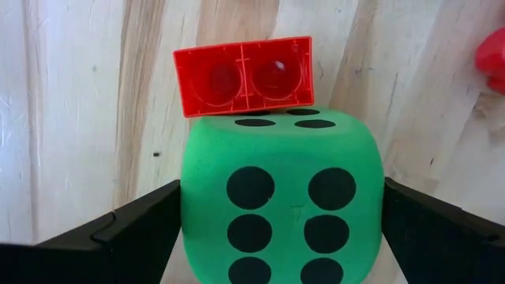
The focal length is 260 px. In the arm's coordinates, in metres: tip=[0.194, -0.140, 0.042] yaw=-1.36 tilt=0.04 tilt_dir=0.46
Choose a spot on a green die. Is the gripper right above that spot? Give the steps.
Green die: pixel (283, 197)
Spot straight below the gripper: (278, 188)
Offset right in the image ≈ 0.000 m
Offset up in the image ≈ 0.008 m (as if seen from straight overhead; perspective puts the point's pixel below the landing spot)
Image right, in the arm's axes = (cos(yaw), sin(yaw)) = (cos(-1.36), sin(-1.36)) = (0.209, -0.978)
Image up, in the arm's axes = (-sin(yaw), cos(yaw)) = (0.978, 0.209)
Move = offset right × image right + offset up × image up = 0.000 × (0.209, -0.978) + 0.008 × (0.978, 0.209) = (0.008, 0.002) m
Goal = tip + move = (0.194, -0.140) + (0.008, 0.002) = (0.202, -0.138) m
Distance to move = √(0.008² + 0.002²) = 0.008 m
Lined up (within 0.02 m)? 0.008 < 0.02, so yes
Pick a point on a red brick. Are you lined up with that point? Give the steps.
Red brick: pixel (245, 74)
Spot straight below the gripper: (278, 188)
Offset right in the image ≈ -0.015 m
Offset up in the image ≈ 0.046 m
Image right, in the arm's axes = (cos(yaw), sin(yaw)) = (cos(-1.36), sin(-1.36)) = (0.209, -0.978)
Image up, in the arm's axes = (-sin(yaw), cos(yaw)) = (0.978, 0.209)
Move = offset right × image right + offset up × image up = -0.015 × (0.209, -0.978) + 0.046 × (0.978, 0.209) = (0.042, 0.024) m
Goal = tip + move = (0.194, -0.140) + (0.042, 0.024) = (0.236, -0.116) m
Distance to move = √(0.042² + 0.024²) = 0.048 m
Lined up (within 0.02 m)? 0.048 ≥ 0.02, so no
